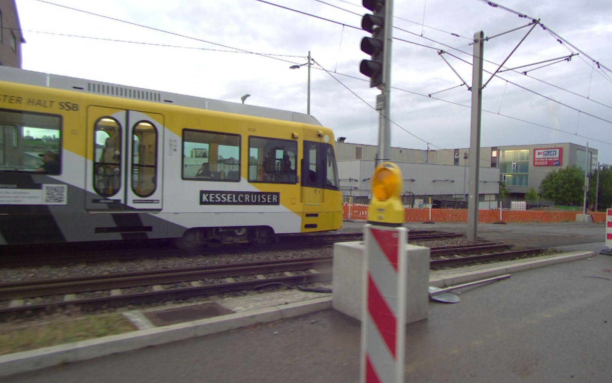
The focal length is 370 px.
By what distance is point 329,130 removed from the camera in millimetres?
10985

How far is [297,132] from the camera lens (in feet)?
33.8

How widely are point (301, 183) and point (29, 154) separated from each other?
6209 mm

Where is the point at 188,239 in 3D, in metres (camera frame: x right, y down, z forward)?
(-2.92, 1.14, 9.06)

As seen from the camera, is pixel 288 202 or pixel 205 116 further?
pixel 288 202

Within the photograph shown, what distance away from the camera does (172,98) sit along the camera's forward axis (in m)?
8.79

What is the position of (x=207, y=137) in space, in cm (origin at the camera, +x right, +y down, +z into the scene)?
(-307, -160, 1141)

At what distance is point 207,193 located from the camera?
8927mm

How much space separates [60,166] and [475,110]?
1347cm

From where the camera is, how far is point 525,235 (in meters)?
14.4

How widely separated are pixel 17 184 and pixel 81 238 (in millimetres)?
2626

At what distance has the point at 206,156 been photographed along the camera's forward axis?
1132 centimetres

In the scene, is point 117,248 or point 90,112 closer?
point 90,112

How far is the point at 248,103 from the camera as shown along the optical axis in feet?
32.4

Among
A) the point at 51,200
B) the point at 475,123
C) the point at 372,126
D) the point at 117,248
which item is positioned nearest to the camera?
the point at 372,126

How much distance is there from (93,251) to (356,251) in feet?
21.7

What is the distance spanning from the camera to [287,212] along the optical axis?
33.4 feet

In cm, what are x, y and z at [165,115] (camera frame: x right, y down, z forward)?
(-321, -166, 839)

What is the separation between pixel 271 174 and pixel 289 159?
1.61 meters

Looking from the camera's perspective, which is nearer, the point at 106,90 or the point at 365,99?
the point at 365,99

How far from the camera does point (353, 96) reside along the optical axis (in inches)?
185

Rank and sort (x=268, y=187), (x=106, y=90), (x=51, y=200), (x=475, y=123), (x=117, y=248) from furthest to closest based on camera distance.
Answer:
(x=475, y=123) → (x=268, y=187) → (x=117, y=248) → (x=106, y=90) → (x=51, y=200)

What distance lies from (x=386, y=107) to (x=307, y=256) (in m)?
4.55
